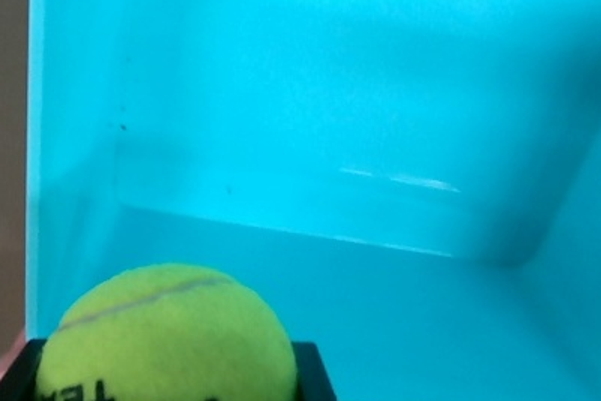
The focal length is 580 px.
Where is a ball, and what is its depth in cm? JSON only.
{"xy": [166, 392], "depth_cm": 11.9}
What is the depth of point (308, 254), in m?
0.290
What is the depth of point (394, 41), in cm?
25.4
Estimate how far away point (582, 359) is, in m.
0.247
